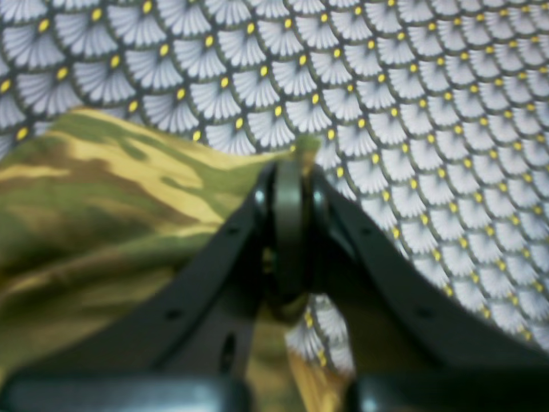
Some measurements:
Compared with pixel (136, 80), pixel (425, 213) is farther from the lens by 3.7 centimeters.
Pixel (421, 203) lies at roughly 22.9 centimeters from the camera.
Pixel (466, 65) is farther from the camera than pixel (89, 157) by 5.9 centimeters.
